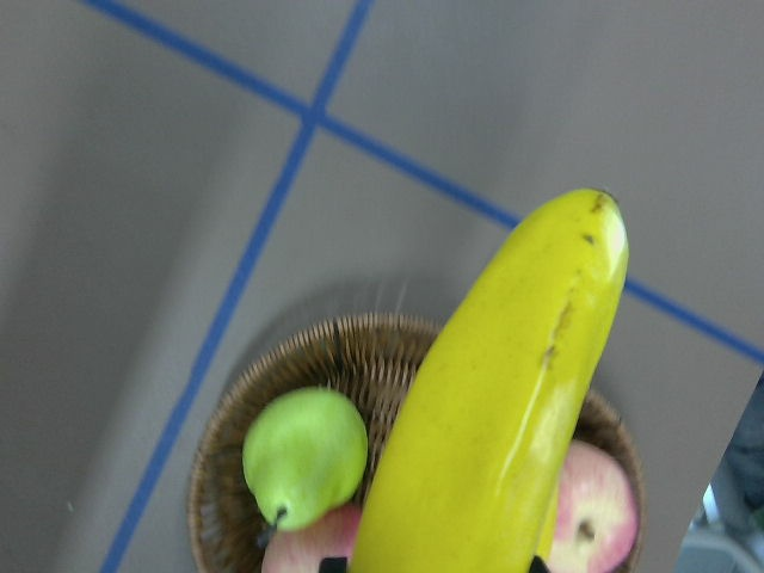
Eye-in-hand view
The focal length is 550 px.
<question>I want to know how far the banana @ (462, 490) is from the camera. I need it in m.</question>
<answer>~0.122m.</answer>
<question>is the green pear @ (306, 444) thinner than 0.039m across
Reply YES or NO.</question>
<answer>NO.</answer>
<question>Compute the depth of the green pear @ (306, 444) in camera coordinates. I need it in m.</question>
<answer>~0.287m.</answer>
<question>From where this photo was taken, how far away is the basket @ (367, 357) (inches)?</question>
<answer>~14.2in.</answer>
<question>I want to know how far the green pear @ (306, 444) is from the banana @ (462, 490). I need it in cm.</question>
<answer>~17.9cm.</answer>
